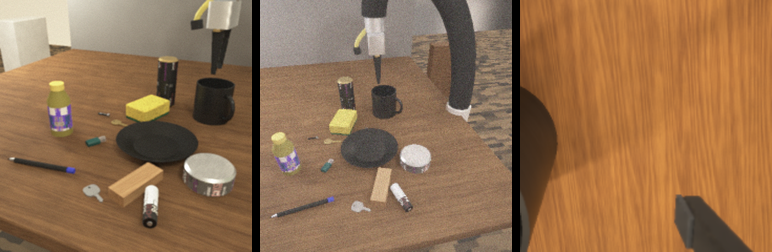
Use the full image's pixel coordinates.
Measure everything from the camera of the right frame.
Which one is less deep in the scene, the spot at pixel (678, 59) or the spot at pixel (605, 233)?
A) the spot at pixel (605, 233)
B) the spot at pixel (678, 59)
B
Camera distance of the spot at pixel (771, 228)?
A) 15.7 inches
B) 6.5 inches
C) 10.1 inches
C
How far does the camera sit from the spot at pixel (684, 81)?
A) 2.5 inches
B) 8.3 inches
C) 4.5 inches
B
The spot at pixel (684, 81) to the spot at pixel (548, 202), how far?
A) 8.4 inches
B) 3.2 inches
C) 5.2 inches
C
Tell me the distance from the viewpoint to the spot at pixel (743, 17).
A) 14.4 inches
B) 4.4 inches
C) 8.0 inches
C
